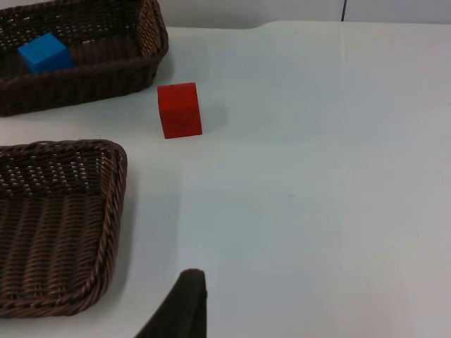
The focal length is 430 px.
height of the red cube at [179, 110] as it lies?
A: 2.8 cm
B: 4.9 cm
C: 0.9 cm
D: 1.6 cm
B: 4.9 cm
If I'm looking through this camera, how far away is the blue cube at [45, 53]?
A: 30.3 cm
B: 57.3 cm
B: 57.3 cm
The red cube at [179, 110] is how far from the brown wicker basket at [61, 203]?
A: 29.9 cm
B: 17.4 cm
B: 17.4 cm
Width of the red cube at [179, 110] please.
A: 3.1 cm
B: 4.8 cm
B: 4.8 cm
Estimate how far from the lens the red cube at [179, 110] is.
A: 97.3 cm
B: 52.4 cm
B: 52.4 cm
